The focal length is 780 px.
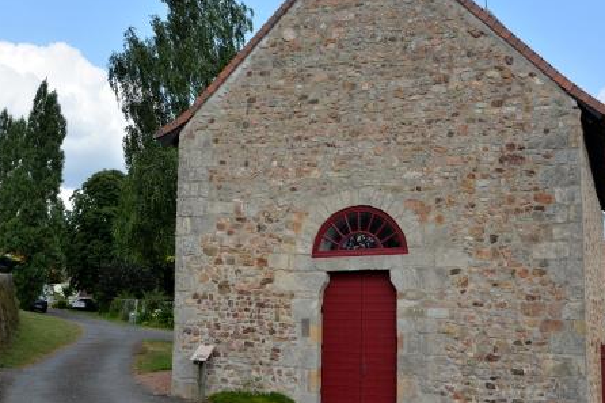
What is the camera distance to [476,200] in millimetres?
12630

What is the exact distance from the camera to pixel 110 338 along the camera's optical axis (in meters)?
25.9

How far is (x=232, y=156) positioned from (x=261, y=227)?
57.7 inches

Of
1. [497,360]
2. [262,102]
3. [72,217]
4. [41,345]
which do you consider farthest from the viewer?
[72,217]

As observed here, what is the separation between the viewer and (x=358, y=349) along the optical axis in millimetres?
13287

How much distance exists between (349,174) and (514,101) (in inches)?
120

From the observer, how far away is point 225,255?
46.2ft

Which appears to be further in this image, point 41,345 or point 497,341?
point 41,345

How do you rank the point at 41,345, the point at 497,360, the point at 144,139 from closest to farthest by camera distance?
the point at 497,360 → the point at 41,345 → the point at 144,139

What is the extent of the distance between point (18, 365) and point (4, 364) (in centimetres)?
34

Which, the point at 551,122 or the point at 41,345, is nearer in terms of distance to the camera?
the point at 551,122

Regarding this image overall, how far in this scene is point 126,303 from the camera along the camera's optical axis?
1573 inches

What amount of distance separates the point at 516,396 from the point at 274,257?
15.2 feet

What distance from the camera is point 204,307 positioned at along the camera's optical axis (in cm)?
1410

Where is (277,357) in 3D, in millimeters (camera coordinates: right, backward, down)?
(-430, -13481, 2676)

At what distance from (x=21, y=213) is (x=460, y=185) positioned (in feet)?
90.5

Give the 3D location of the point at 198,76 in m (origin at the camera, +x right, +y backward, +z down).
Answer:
(-3.28, -24.54, -3.94)

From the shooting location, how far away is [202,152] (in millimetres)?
14614

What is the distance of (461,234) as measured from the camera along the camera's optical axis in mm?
12645

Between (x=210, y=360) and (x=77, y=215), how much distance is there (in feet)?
133

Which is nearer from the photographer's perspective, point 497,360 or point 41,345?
point 497,360

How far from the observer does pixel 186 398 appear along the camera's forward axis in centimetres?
1393

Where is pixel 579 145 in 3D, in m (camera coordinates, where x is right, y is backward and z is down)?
(4.38, -12.18, -0.88)
